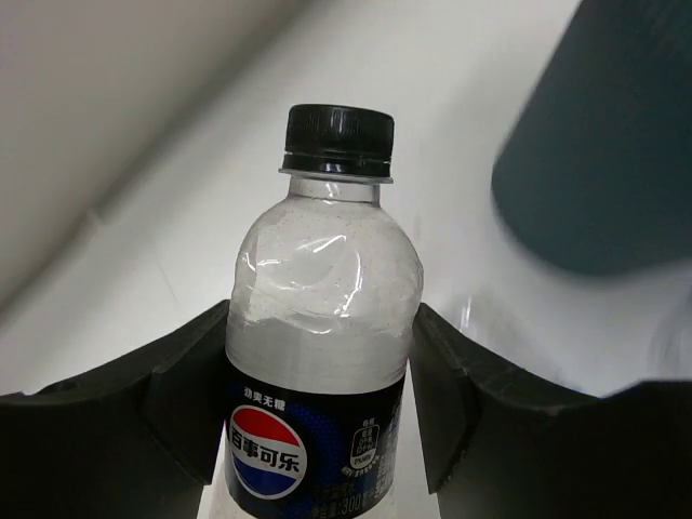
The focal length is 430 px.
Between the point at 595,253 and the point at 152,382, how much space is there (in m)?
0.318

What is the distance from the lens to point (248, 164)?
1.266 feet

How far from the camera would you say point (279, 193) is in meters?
0.379

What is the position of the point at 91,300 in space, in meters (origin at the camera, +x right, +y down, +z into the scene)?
(-0.203, 0.030, 0.347)

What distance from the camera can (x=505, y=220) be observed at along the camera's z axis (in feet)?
1.222

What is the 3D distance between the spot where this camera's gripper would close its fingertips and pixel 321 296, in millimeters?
43

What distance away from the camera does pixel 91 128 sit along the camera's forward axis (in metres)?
0.322

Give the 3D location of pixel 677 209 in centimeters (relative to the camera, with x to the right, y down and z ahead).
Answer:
(18.0, -2.9, 22.2)

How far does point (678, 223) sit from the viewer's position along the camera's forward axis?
0.233 m

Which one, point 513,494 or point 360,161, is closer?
point 513,494

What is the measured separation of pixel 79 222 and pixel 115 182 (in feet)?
0.151

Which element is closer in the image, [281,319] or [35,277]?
[281,319]

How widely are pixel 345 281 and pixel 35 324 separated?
343 mm

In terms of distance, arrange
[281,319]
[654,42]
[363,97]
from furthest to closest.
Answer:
[363,97]
[654,42]
[281,319]

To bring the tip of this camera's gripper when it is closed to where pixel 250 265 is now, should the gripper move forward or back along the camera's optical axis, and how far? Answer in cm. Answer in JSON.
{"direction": "back", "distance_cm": 3.5}

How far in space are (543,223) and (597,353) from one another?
119 millimetres

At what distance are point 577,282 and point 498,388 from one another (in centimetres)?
33.5

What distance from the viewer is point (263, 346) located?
11.0cm

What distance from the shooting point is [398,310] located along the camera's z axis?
0.115 m

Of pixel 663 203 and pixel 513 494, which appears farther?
pixel 663 203

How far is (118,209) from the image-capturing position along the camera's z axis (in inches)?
14.70

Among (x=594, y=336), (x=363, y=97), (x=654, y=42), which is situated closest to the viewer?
(x=654, y=42)

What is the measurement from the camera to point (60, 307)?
345mm

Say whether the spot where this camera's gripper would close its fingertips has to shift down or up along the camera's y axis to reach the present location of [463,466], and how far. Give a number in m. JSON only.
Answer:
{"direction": "down", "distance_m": 0.022}

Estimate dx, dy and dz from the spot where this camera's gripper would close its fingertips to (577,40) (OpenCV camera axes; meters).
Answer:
(0.133, -0.136, 0.074)

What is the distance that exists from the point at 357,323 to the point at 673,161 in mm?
190

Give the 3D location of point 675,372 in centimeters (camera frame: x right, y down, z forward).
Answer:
(27.2, 8.8, 33.9)
